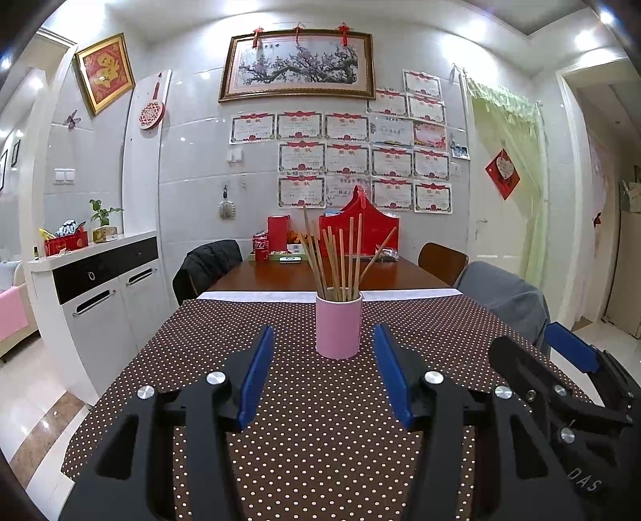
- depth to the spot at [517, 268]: 66.1 inches
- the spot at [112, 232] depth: 36.4 inches
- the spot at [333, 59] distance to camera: 44.5 inches
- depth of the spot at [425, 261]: 49.5 inches
